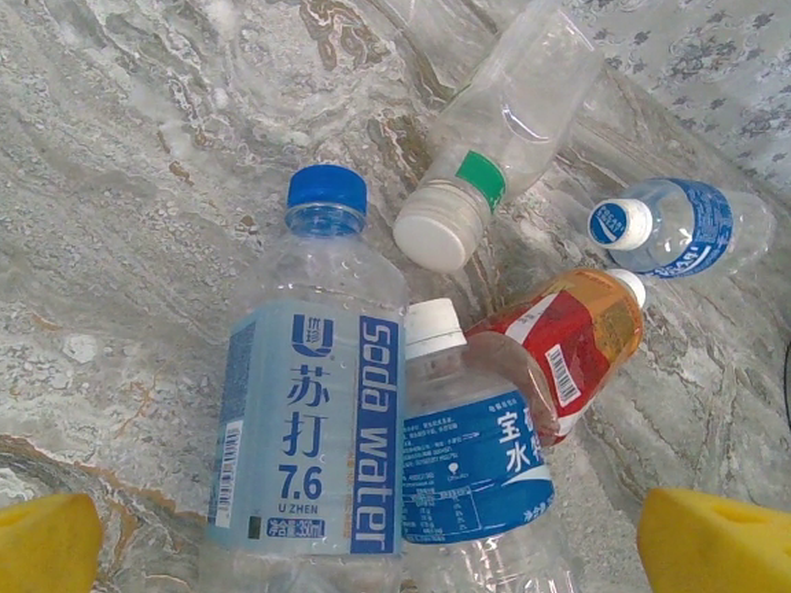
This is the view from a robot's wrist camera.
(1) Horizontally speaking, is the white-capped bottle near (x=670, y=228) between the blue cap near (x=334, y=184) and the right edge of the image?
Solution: yes
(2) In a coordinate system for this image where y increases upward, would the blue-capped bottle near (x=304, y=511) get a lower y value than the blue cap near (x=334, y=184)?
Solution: yes
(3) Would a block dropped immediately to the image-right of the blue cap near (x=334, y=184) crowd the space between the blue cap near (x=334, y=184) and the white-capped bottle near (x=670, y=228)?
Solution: yes
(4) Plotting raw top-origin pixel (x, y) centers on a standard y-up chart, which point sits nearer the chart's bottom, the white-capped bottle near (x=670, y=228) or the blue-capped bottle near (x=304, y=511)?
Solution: the white-capped bottle
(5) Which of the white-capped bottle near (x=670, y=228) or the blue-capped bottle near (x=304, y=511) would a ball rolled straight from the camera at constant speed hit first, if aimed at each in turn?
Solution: the blue-capped bottle
